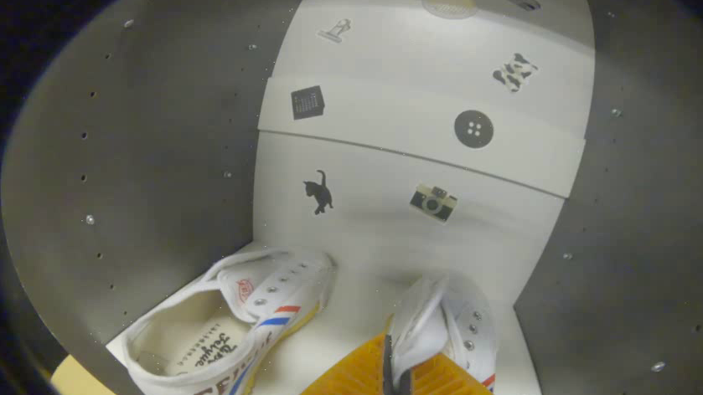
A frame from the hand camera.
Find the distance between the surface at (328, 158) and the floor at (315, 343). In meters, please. Looks like 0.204 m.
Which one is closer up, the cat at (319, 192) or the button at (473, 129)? The button is nearer the lens.
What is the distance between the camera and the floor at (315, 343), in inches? I'd say 7.4 in.
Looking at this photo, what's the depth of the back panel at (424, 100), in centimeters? Around 24.8 cm.
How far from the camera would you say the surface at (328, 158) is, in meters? The camera is 0.287 m from the surface at (328, 158).
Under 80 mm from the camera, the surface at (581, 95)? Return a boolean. False
